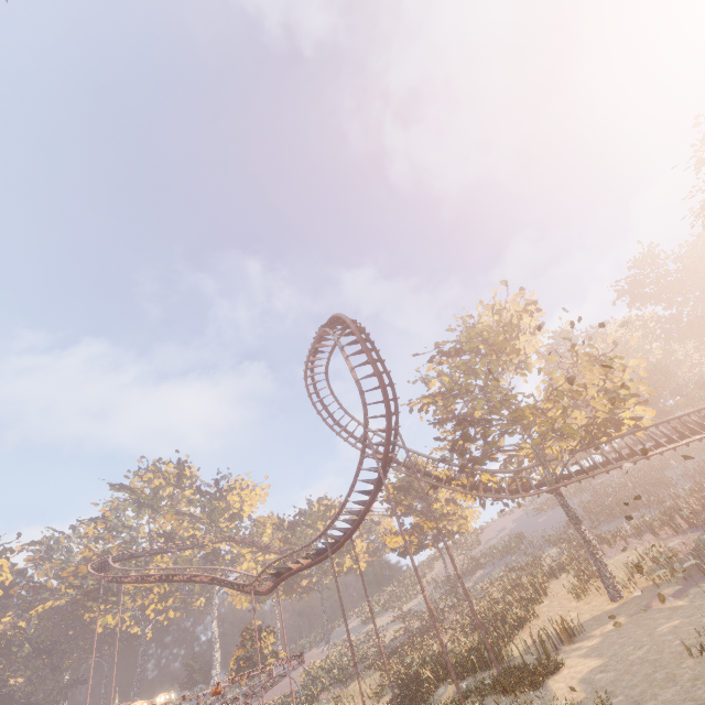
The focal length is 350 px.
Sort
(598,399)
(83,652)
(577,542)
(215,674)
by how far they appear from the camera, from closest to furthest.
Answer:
(598,399)
(577,542)
(215,674)
(83,652)

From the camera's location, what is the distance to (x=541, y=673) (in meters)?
13.0

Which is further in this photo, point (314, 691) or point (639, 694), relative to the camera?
point (314, 691)

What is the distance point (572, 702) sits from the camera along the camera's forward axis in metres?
10.3

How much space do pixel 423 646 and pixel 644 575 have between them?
1999 cm

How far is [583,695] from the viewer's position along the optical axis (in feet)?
35.7

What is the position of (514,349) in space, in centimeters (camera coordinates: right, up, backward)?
(1216, 21, -2638)

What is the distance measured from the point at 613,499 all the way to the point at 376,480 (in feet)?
122

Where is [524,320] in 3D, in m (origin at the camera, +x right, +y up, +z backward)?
(13.95, 2.63, -28.52)

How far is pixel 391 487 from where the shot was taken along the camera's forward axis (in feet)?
138

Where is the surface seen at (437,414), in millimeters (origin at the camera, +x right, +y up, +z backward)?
(7848, -5722, -32406)

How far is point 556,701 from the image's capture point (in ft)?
36.7

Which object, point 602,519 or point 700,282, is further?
point 700,282

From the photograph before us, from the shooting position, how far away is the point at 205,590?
225ft

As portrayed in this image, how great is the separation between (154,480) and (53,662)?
94.3 ft

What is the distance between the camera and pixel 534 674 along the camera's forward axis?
13.8 metres

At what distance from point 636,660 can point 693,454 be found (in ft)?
169

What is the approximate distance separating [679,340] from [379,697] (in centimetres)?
7406

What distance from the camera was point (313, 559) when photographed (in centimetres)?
2388

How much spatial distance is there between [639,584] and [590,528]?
19.3 m

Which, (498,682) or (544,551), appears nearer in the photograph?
(498,682)

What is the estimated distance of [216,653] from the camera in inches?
2238

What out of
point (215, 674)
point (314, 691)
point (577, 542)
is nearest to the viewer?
point (314, 691)
